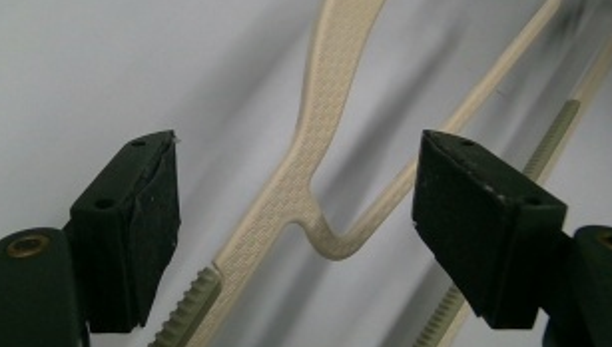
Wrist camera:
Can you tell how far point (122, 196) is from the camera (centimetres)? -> approximately 7.4 cm
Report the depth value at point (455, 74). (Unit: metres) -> approximately 0.219 m
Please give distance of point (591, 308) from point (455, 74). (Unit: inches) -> approximately 6.8 in
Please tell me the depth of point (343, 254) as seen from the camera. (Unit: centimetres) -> approximately 15.9 cm
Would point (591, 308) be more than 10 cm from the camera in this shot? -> nope
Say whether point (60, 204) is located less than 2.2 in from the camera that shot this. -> nope
